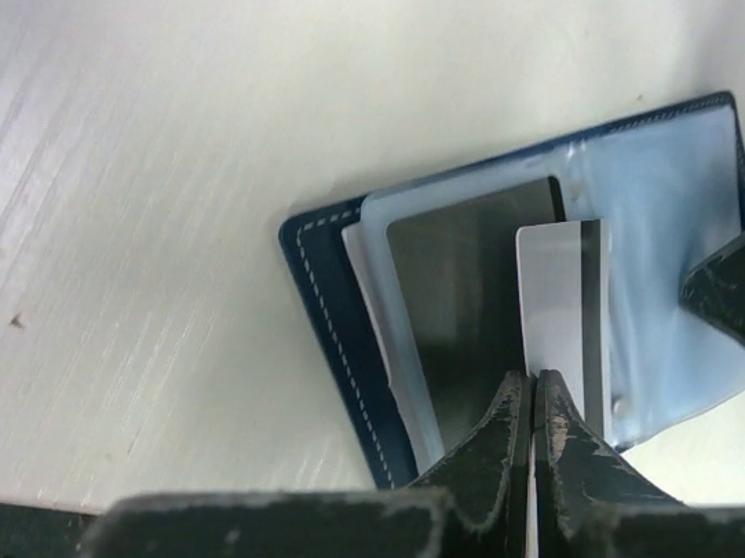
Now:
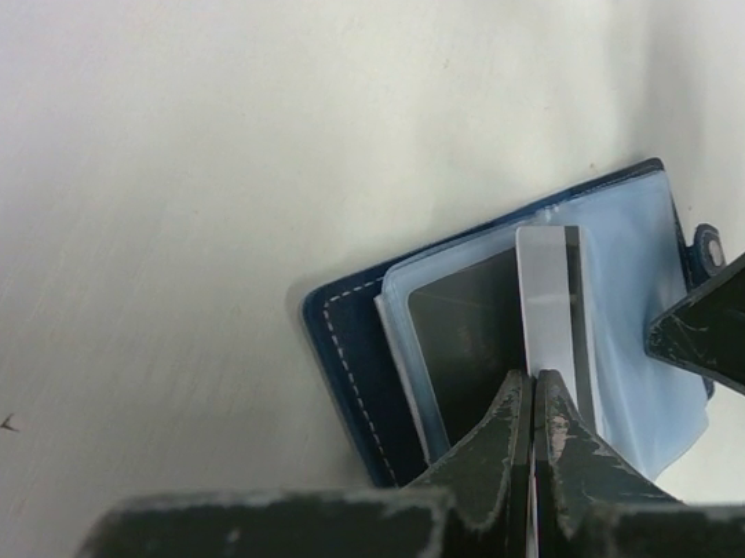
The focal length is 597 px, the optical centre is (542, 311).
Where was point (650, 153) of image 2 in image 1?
[721, 84]
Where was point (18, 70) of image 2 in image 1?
[16, 11]
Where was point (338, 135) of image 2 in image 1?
[328, 67]
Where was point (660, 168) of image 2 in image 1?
[727, 103]
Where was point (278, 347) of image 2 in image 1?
[256, 268]
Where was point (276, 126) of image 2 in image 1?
[262, 58]
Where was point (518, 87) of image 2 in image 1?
[549, 10]
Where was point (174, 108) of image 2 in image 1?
[160, 42]
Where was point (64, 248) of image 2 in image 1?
[59, 171]
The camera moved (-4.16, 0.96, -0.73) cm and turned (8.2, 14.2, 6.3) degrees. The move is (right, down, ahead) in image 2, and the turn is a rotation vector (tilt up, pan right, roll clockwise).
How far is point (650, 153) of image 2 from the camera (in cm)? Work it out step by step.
Same point in image 1: (721, 84)
Lens distortion: small
With the camera's turn undone = (721, 84) rotated by (-8.2, -14.2, -6.3) degrees = (545, 175)
Shift in x = 545 − 650 = -105 px
Pixels from centre = 545 − 542 = 3 px
Depth = (focal length × move right − pixels from centre × move ahead) / shift = (597 × (-4.16) − 3 × (-0.73)) / (-105) = (-2483.52 − (-2.19)) / (-105) = -2481.33 / (-105) = 23.6 cm
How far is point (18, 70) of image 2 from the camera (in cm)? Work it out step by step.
Same point in image 1: (16, 11)
Lens distortion: small
With the camera's turn undone = (16, 11) rotated by (-8.2, -14.2, -6.3) degrees = (-313, 117)
Shift in x = -313 − 18 = -331 px
Pixels from centre = -313 − 542 = -855 px
Depth = (focal length × move right − pixels from centre × move ahead) / shift = (597 × (-4.16) − (-855) × (-0.73)) / (-331) = (-2483.52 − 624.15) / (-331) = -3107.67 / (-331) = 9.4 cm
